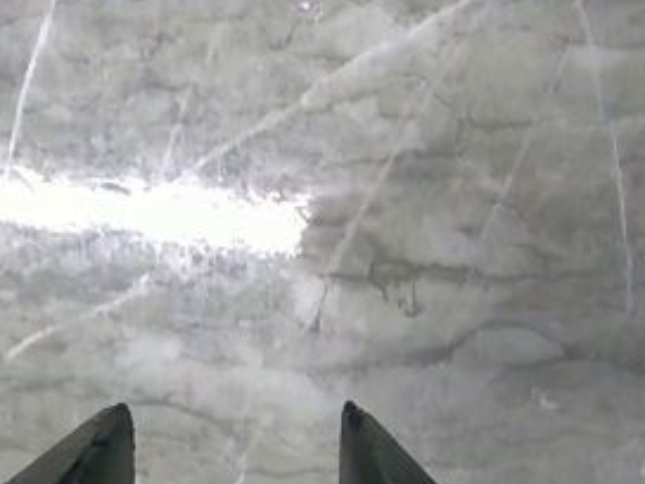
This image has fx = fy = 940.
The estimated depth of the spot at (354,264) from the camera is 18.9 centimetres.
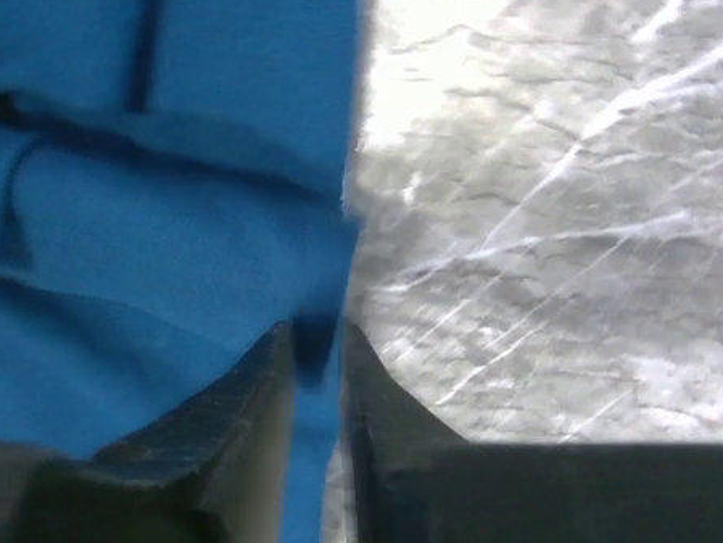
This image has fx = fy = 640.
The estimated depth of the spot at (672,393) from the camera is 18.1 centimetres.
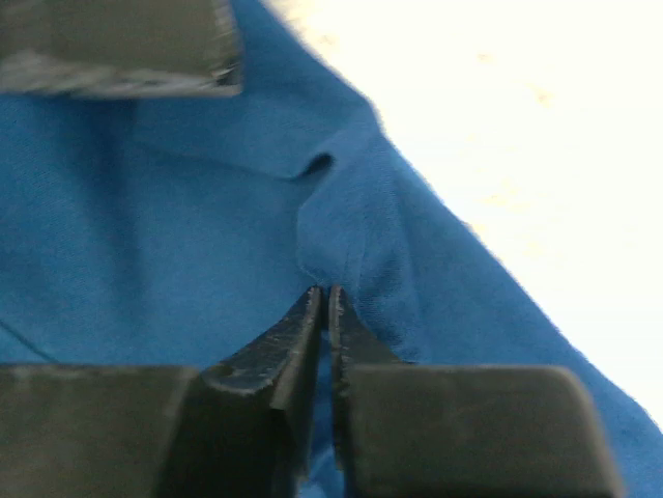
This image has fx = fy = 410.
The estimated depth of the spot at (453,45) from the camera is 14.7 centimetres.
